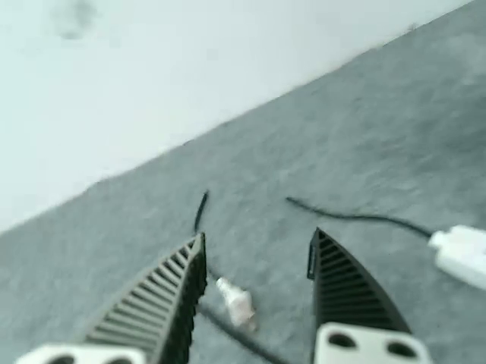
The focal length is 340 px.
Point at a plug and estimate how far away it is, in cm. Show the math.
Location: (238, 303)
Edges: (230, 282), (250, 330)
Size in pixels = √((250 - 230)² + (330 - 282)²) = 52 px
True size ≈ 4.0 cm
Depth = focal length · true size / size in pixels = 340 · 4.0 / 52 = 26.2 cm
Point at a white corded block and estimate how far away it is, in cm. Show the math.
Location: (459, 246)
Edges: (457, 226), (457, 277)
Size in pixels = 277 - 226 = 51 px
True size ≈ 3.4 cm
Depth = focal length · true size / size in pixels = 340 · 3.4 / 51 = 22.7 cm
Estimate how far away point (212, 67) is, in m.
0.448
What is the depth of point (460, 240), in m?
0.225
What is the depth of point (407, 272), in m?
0.242
